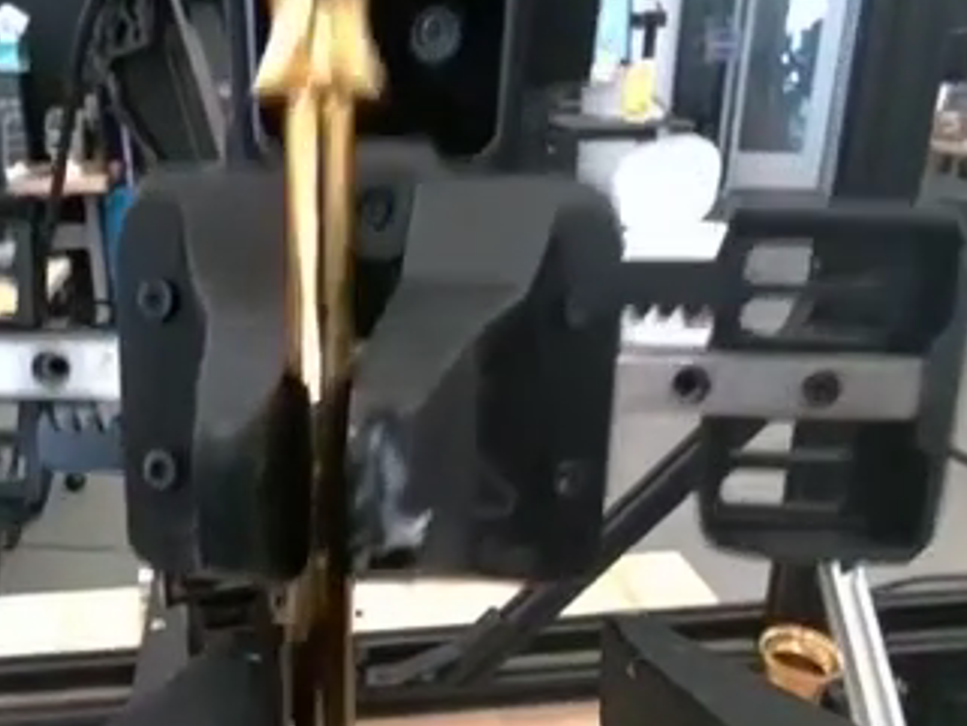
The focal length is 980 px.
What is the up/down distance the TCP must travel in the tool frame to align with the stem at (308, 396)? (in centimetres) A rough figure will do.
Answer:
3 centimetres up.
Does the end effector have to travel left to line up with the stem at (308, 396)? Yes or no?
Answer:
Yes.
